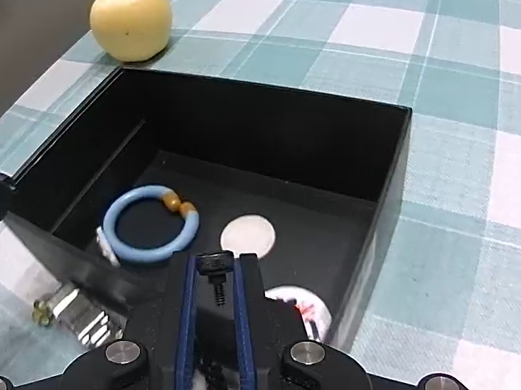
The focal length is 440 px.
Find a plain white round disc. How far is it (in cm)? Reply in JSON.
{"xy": [251, 232], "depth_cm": 23.5}
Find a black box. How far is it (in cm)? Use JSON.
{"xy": [310, 162], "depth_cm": 23.5}
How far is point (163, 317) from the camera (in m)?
0.090
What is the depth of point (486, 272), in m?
0.186
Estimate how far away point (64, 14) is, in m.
0.501
